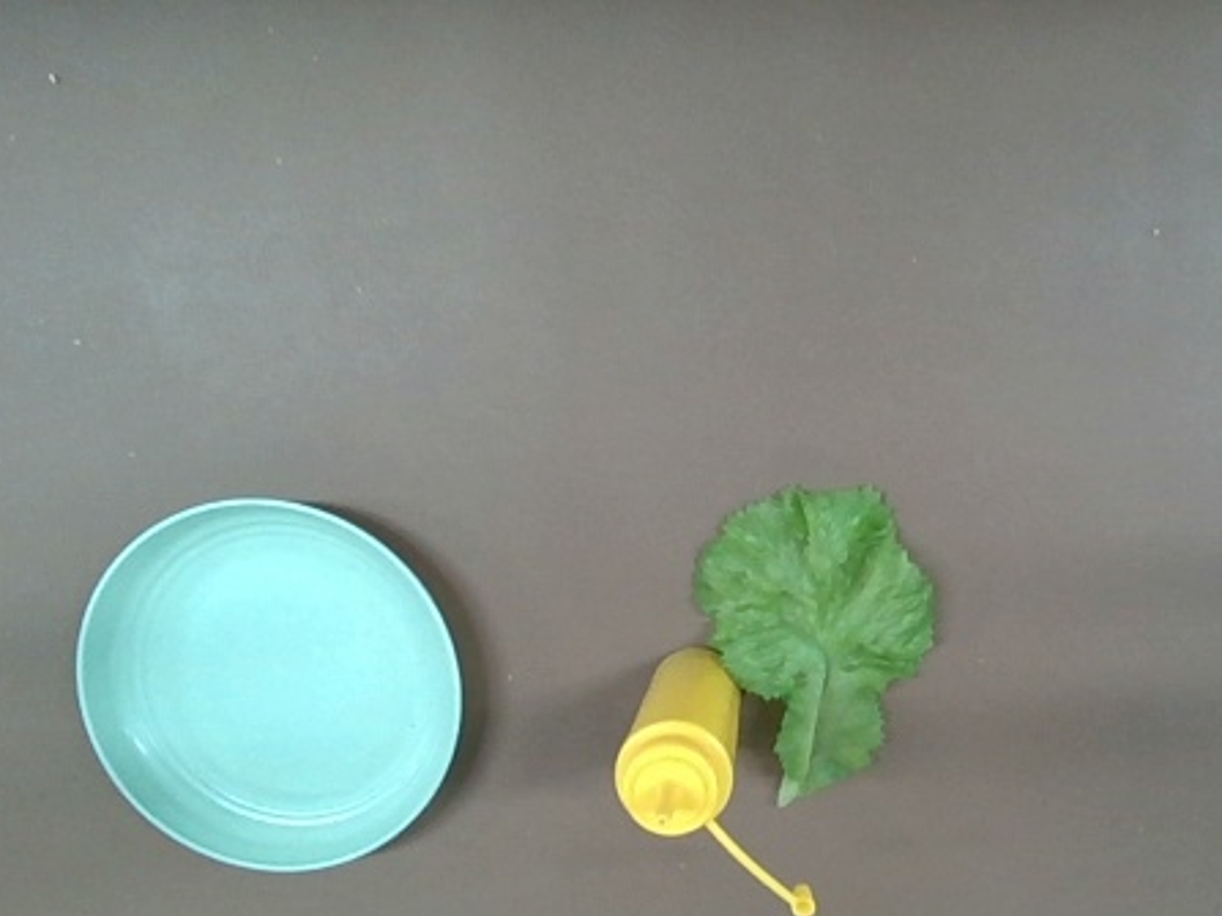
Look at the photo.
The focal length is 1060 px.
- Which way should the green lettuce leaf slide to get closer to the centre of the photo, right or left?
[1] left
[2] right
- 1
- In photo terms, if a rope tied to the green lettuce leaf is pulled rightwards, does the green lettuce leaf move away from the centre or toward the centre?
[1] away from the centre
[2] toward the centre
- 1
